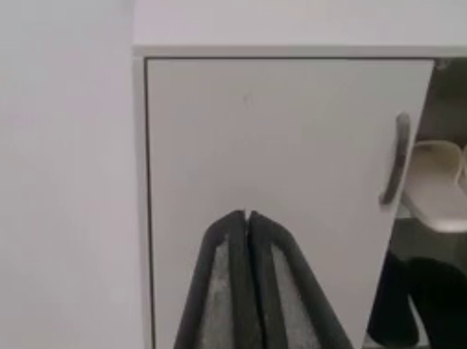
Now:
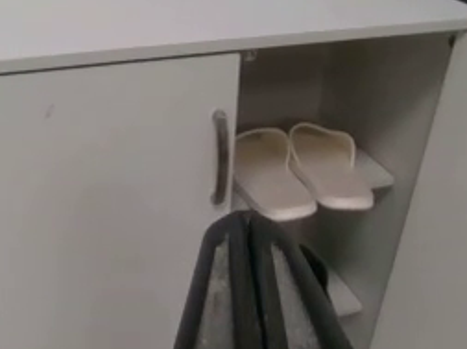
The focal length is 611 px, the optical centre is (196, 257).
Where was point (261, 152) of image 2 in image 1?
[430, 164]
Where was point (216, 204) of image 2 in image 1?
[383, 204]
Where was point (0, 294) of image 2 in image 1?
[173, 258]
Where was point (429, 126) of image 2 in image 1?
out of view
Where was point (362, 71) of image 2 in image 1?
out of view
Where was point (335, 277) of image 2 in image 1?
out of view
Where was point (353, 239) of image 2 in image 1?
out of view
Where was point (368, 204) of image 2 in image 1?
out of view
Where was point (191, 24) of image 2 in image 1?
[390, 30]
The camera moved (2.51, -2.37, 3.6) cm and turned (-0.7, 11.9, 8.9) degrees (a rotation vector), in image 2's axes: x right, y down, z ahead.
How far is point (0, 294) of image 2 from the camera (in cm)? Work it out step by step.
In image 1: (173, 258)
Lens distortion: small
With the camera's turn undone = (173, 258) rotated by (0.7, -11.9, -8.9) degrees = (43, 264)
Shift in x = 43 - 0 = 43 px
Pixels from centre = 43 - 196 = -153 px
Depth = (focal length * move right - pixels from centre * move ahead) / shift = (611 * 2.51 - (-153) * 3.6) / 43 = (1533.61 - (-550.8)) / 43 = 2084.41 / 43 = 48.5 cm
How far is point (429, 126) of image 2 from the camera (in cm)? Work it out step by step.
In image 1: out of view, so can't triangulate
Estimated depth ~ 57.9 cm
